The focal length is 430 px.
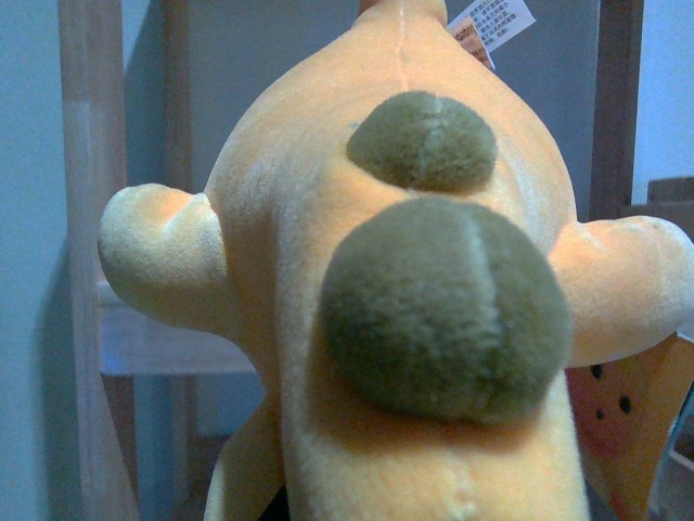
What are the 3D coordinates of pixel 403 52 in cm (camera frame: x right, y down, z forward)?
(1.6, -6.0, 12.1)

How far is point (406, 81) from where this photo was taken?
0.344ft

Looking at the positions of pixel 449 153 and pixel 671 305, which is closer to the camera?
pixel 449 153

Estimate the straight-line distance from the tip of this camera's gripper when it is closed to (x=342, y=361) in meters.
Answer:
0.051

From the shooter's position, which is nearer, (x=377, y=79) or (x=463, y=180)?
(x=463, y=180)

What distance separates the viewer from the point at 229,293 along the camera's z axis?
112mm

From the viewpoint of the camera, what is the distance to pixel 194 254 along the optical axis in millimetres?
111

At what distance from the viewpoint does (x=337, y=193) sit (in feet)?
0.204

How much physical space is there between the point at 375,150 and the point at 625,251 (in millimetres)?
86

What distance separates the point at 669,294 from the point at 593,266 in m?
0.021

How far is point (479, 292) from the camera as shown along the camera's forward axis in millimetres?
47

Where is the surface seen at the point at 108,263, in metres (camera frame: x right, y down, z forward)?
(-0.064, 0.000, 0.115)

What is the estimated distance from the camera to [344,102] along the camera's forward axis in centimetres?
9.8

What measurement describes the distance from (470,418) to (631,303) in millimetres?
83

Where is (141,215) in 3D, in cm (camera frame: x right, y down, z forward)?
(-5.6, -1.3, 11.6)

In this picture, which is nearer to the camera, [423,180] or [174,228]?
[423,180]

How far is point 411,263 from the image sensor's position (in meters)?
0.049

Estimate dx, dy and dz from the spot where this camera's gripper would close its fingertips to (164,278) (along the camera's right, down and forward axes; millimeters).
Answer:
(-55, -19, 12)

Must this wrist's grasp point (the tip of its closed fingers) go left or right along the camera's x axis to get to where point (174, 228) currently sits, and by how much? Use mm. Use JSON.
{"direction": "left", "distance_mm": 54}

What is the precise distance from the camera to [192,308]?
0.116 metres

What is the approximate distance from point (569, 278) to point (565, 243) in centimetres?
1.0

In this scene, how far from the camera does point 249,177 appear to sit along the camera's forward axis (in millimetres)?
105

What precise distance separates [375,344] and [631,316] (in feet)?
0.299
